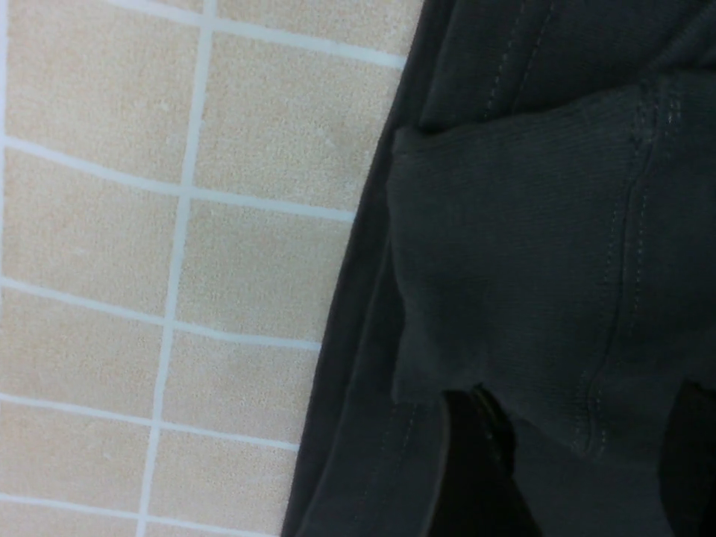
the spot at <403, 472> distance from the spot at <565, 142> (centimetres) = 11
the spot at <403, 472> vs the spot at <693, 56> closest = spot at <693, 56>
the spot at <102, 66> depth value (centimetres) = 15
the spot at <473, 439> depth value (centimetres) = 10
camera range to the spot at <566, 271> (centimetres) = 17
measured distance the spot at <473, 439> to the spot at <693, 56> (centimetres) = 11
